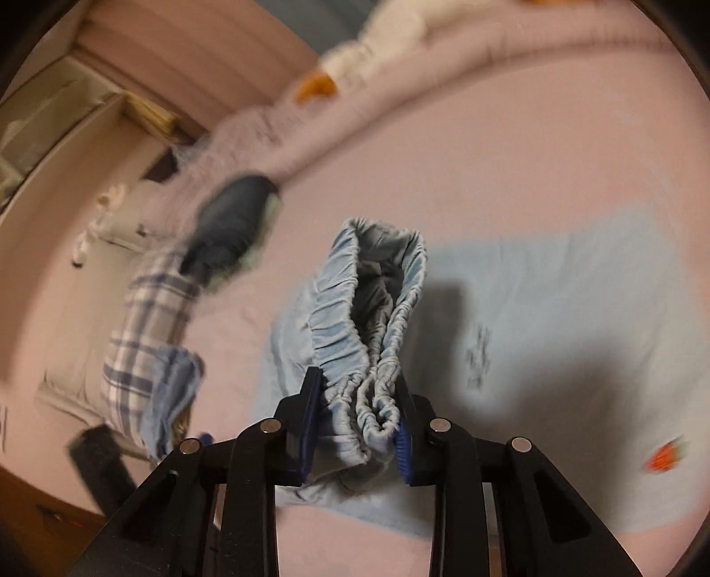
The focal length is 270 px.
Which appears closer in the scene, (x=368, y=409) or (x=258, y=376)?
(x=368, y=409)

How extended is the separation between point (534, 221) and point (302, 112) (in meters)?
0.806

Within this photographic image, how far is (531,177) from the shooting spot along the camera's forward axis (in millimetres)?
188

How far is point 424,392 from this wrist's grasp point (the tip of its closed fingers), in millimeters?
67

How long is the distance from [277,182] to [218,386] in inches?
17.59

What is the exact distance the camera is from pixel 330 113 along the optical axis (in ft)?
1.473

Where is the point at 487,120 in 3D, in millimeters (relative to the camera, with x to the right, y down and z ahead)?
(165, -227, 255)

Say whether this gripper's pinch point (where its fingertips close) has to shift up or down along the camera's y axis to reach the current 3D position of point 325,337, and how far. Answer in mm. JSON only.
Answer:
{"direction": "up", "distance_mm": 21}

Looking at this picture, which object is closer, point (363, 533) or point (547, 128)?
point (363, 533)

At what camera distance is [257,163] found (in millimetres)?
578

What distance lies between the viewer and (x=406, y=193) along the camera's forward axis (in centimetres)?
29.2

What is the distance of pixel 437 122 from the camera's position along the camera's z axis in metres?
0.320

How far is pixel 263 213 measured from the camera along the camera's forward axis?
496 millimetres

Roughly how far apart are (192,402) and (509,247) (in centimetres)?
51.3

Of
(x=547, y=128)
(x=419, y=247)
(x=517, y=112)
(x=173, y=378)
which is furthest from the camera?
(x=173, y=378)

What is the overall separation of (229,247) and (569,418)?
521 mm

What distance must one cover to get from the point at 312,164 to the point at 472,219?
1.375 ft

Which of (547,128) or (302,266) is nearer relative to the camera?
(547,128)

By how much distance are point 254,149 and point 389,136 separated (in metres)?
0.519

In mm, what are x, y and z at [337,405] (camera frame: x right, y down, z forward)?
(-7, 38, 97)

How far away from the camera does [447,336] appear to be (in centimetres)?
18.0

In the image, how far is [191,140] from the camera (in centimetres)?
119.3

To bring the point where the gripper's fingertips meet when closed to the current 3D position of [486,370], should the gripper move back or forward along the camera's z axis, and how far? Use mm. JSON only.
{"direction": "forward", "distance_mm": 23}

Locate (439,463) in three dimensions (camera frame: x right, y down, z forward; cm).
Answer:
(2.5, 4.6, 6.6)

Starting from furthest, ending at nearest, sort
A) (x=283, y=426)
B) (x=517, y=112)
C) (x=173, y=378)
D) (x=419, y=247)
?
(x=173, y=378) > (x=517, y=112) > (x=419, y=247) > (x=283, y=426)

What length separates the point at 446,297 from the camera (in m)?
0.195

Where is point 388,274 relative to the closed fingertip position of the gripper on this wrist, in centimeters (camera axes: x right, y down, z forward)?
(1.7, -5.2, 1.5)
